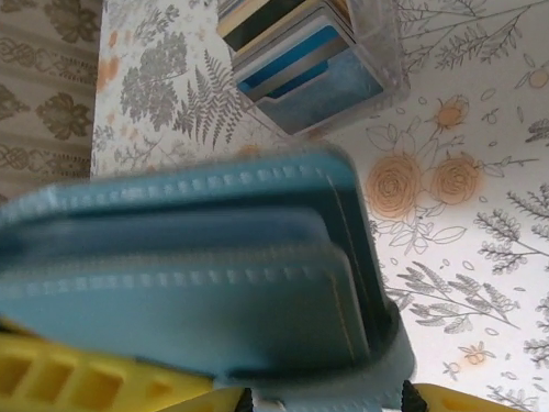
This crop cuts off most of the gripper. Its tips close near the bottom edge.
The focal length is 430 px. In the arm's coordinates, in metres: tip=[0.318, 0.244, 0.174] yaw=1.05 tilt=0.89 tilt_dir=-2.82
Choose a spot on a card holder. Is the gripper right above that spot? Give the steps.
Card holder: at (188, 297)
Going straight down, the gripper lands at: (328, 404)
Error right in the image ~ 0.000 m
Error up in the image ~ 0.024 m
Image right, in the arm's axes = (cos(yaw), sin(yaw)) = (cos(1.05), sin(1.05)) = (0.498, 0.867)
Image up, in the arm's axes = (-sin(yaw), cos(yaw)) = (-0.867, 0.498)
Move = error right * image right + error up * image up = 0.000 * (0.498, 0.867) + 0.024 * (-0.867, 0.498) = (-0.021, 0.012) m
Target = tip + move = (0.318, 0.244) + (-0.021, 0.012) = (0.297, 0.256) m
Distance to move = sqrt((-0.021)**2 + 0.012**2) = 0.024 m
Lined up (within 0.02 m)? 0.024 >= 0.02, so no
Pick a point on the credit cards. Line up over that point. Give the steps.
Credit cards: at (292, 49)
Going straight down, the gripper lands at: (328, 404)
Error right in the image ~ -0.107 m
Error up in the image ~ 0.165 m
Image right, in the arm's axes = (cos(yaw), sin(yaw)) = (cos(1.05), sin(1.05)) = (0.498, 0.867)
Image up, in the arm's axes = (-sin(yaw), cos(yaw)) = (-0.867, 0.498)
Move = error right * image right + error up * image up = -0.107 * (0.498, 0.867) + 0.165 * (-0.867, 0.498) = (-0.196, -0.011) m
Target = tip + move = (0.318, 0.244) + (-0.196, -0.011) = (0.122, 0.233) m
Distance to move = sqrt((-0.196)**2 + (-0.011)**2) = 0.196 m
Already lined up (within 0.02 m)? 0.196 >= 0.02, so no
